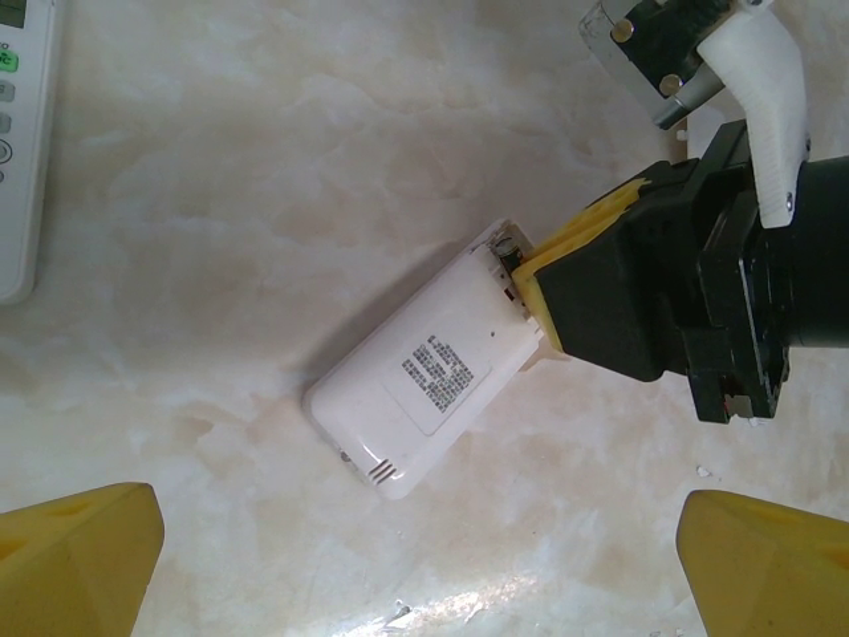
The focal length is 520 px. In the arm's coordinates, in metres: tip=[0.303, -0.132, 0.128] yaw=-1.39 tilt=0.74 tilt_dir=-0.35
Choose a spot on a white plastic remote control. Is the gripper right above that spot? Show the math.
White plastic remote control: at (31, 23)
Going straight down, the gripper lands at: (291, 459)
Error right in the picture ~ -0.094 m
Error up in the picture ~ 0.140 m
Picture right, in the arm's axes = (cos(yaw), sin(yaw)) = (cos(-1.39), sin(-1.39)) = (0.180, -0.984)
Picture up, in the arm's axes = (-sin(yaw), cos(yaw)) = (0.984, 0.180)
Move = error right * picture right + error up * picture up = -0.094 * (0.180, -0.984) + 0.140 * (0.984, 0.180) = (0.121, 0.118) m
New position = tip + move = (0.303, -0.132) + (0.121, 0.118) = (0.424, -0.014) m
Length of the move = sqrt(0.121**2 + 0.118**2) = 0.169 m
Lined up (within 0.02 m)? 0.169 >= 0.02, so no
